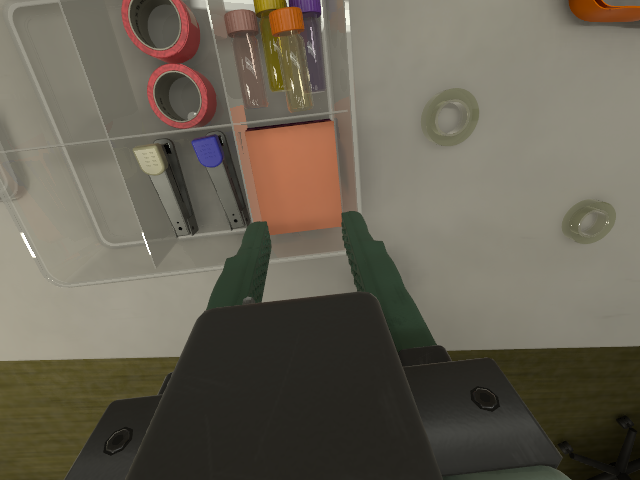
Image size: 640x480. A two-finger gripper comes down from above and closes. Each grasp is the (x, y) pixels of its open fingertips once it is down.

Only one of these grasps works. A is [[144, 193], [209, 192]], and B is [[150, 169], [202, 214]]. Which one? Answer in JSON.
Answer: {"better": "A", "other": "finger_hits_object"}

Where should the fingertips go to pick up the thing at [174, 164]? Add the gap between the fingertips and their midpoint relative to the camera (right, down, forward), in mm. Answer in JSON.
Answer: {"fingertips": [[142, 190], [205, 172]], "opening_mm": 58, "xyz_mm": [-126, -50, 254]}

